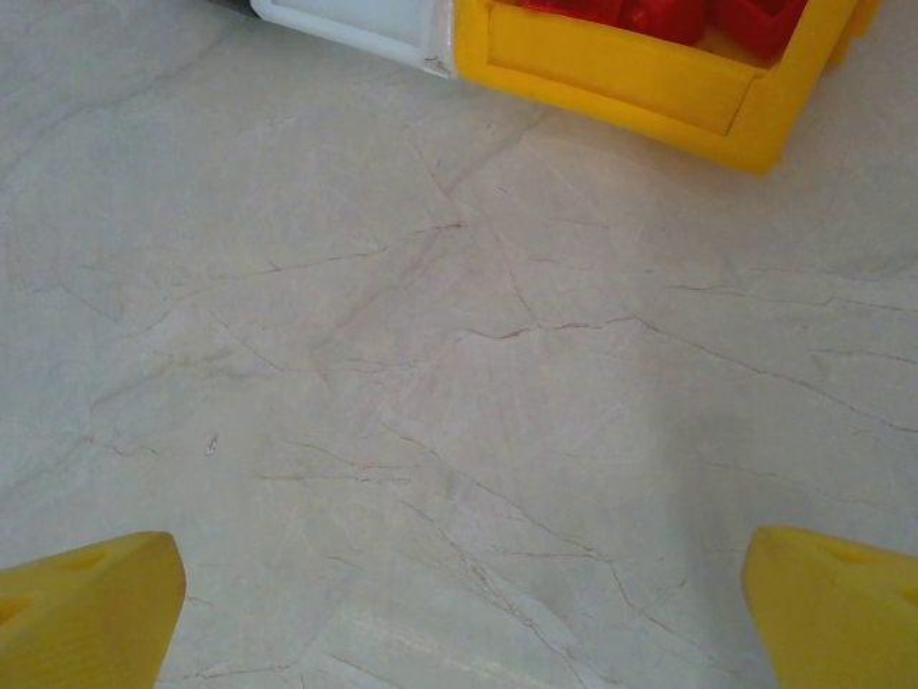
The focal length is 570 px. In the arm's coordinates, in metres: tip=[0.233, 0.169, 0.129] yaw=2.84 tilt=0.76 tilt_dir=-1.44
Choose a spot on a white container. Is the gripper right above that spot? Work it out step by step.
White container: pixel (409, 32)
Spot straight below the gripper: (584, 511)
Error right in the image ~ -0.050 m
Error up in the image ~ 0.180 m
Image right, in the arm's axes = (cos(yaw), sin(yaw)) = (cos(2.84), sin(2.84)) = (-0.955, 0.297)
Image up, in the arm's axes = (-sin(yaw), cos(yaw)) = (-0.297, -0.955)
Move = error right * image right + error up * image up = -0.050 * (-0.955, 0.297) + 0.180 * (-0.297, -0.955) = (-0.006, -0.187) m
New position = tip + move = (0.233, 0.169) + (-0.006, -0.187) = (0.227, -0.018) m
Distance to move = sqrt((-0.006)**2 + (-0.187)**2) = 0.187 m
Lined up (within 0.02 m)? 0.187 >= 0.02, so no
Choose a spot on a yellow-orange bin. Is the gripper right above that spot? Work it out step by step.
Yellow-orange bin: pixel (709, 99)
Spot straight below the gripper: (584, 511)
Error right in the image ~ 0.051 m
Error up in the image ~ 0.123 m
Image right, in the arm's axes = (cos(yaw), sin(yaw)) = (cos(2.84), sin(2.84)) = (-0.955, 0.297)
Image up, in the arm's axes = (-sin(yaw), cos(yaw)) = (-0.297, -0.955)
Move = error right * image right + error up * image up = 0.051 * (-0.955, 0.297) + 0.123 * (-0.297, -0.955) = (-0.085, -0.102) m
New position = tip + move = (0.233, 0.169) + (-0.085, -0.102) = (0.148, 0.067) m
Distance to move = sqrt((-0.085)**2 + (-0.102)**2) = 0.133 m
Lined up (within 0.02 m)? 0.133 >= 0.02, so no
